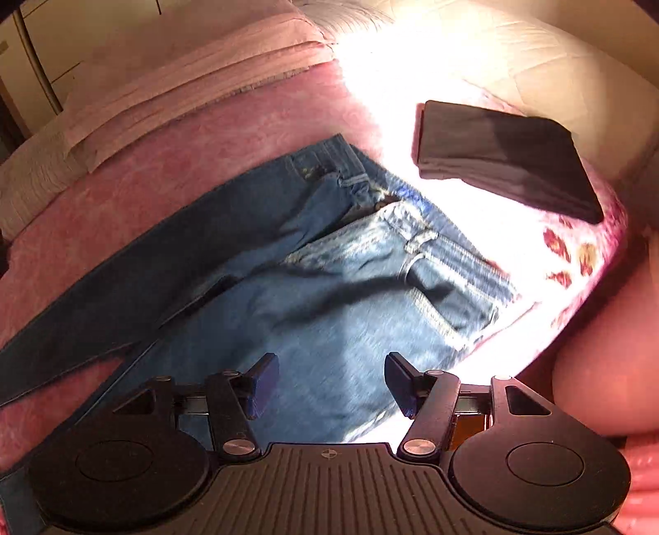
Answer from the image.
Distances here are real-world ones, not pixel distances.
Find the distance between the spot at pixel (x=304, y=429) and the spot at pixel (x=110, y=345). 31.1 centimeters
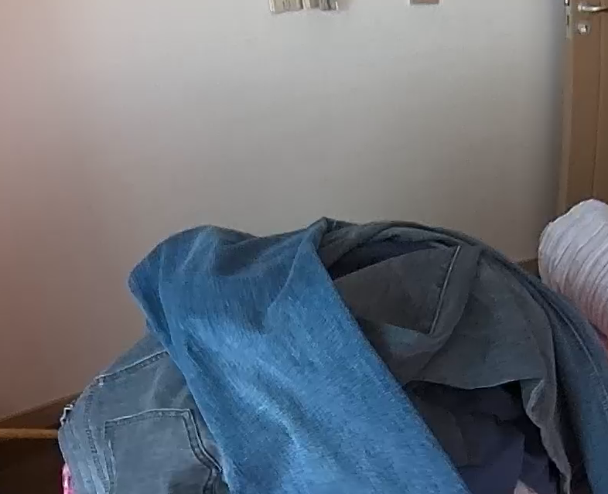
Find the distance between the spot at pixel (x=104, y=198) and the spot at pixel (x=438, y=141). 97.8 centimeters
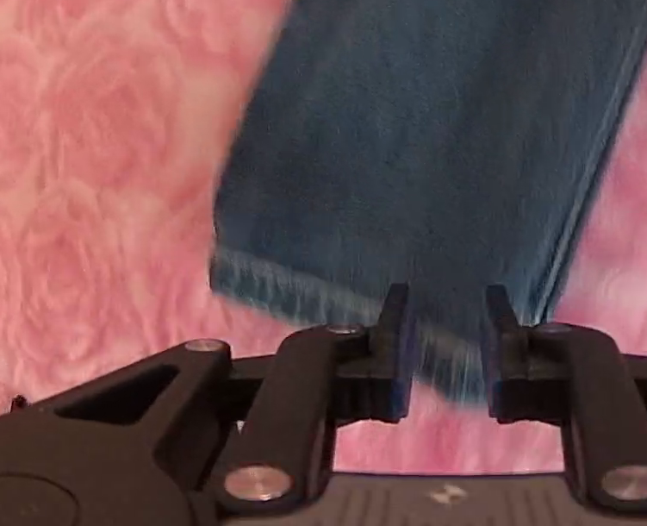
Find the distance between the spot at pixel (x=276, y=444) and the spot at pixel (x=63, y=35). 40.3 centimeters
